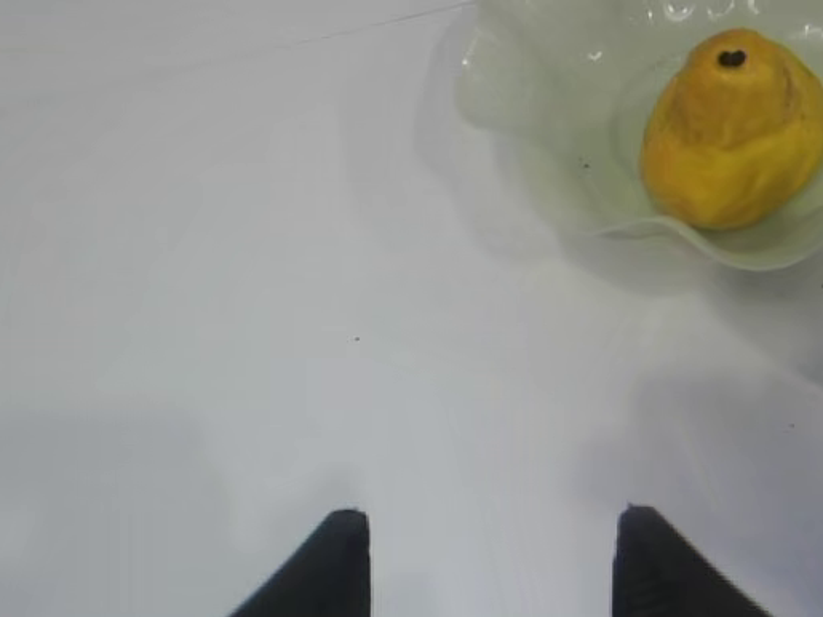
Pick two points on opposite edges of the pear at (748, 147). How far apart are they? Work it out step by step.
Actual size ≈ 6.7 cm
Endpoints: (667, 87), (803, 188)
Apparent size = √((803 - 667)² + (188 - 87)²) = 169 px
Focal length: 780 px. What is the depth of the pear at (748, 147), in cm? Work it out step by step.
Depth = focal length × actual size / apparent size = 780 × 6.7 / 169 = 30.9 cm
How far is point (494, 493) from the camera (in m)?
0.30
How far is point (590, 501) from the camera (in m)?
0.30
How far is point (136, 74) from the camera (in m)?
0.44
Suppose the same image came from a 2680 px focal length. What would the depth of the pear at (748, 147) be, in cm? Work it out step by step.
Depth = focal length × actual size / apparent size = 2680 × 6.7 / 169 = 106.2 cm
